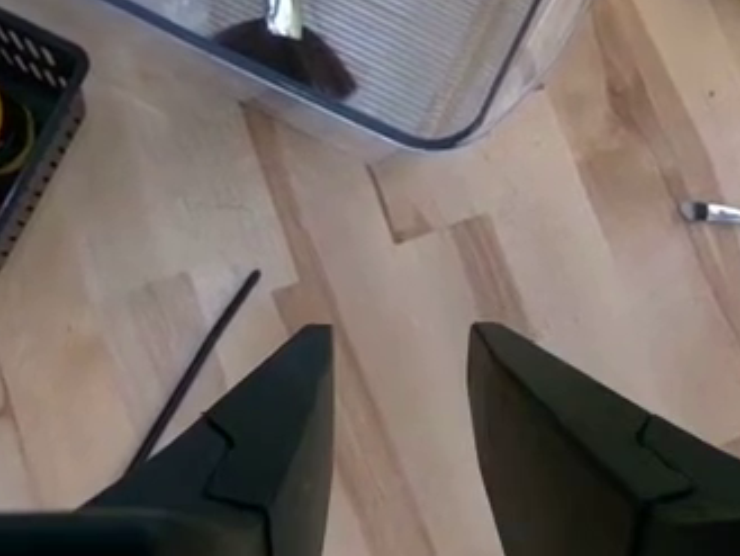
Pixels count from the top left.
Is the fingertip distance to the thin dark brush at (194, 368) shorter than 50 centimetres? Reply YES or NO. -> YES
